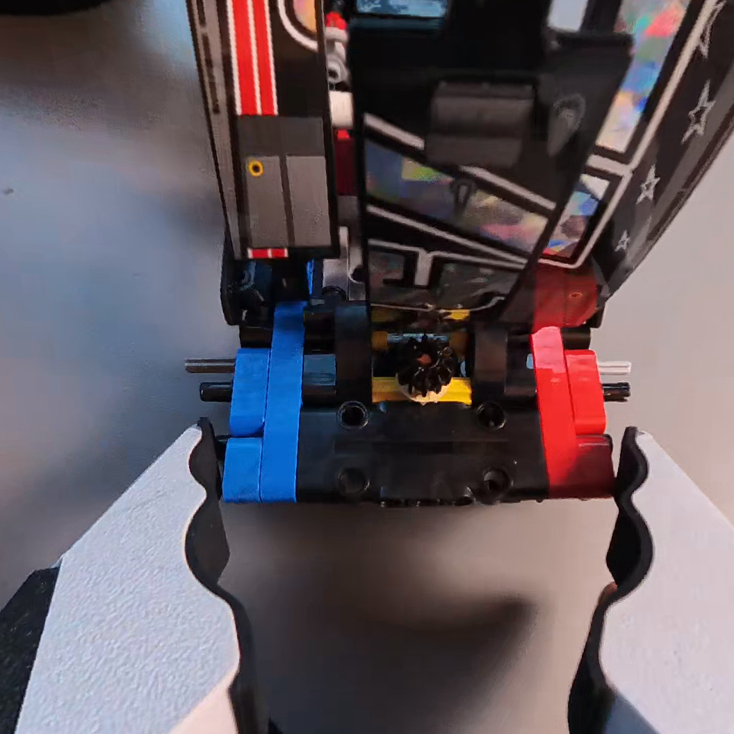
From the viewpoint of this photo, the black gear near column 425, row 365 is 13 centimetres away.
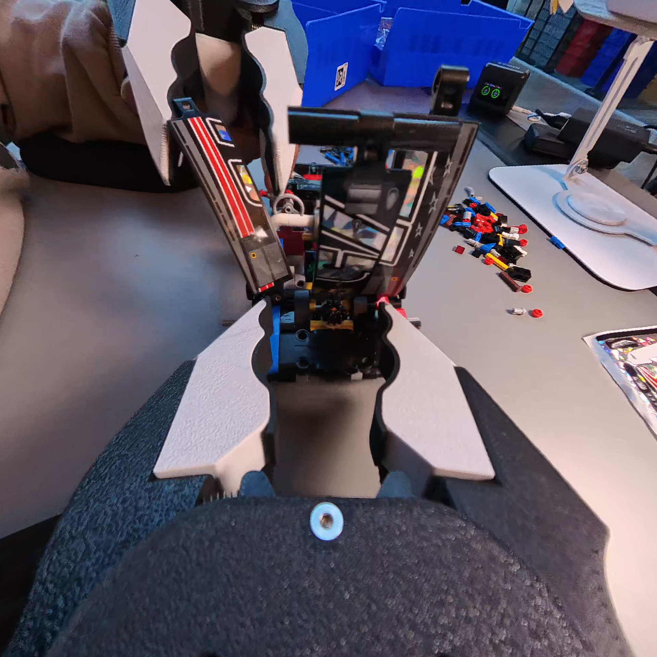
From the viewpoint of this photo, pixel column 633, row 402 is 19 centimetres away.
